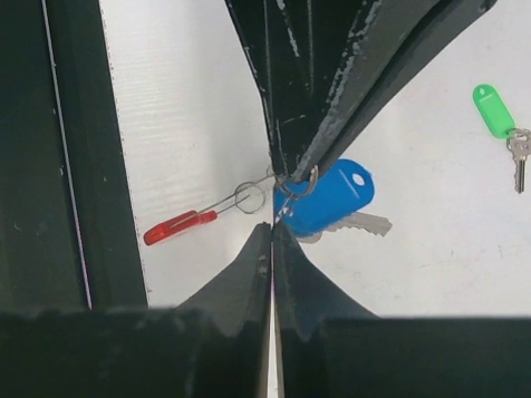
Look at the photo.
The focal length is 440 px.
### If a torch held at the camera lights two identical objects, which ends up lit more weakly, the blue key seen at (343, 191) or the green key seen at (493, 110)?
The green key.

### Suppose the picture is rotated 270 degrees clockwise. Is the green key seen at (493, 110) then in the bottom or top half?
Top.

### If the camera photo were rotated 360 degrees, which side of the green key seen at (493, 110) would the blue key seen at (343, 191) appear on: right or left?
Left.

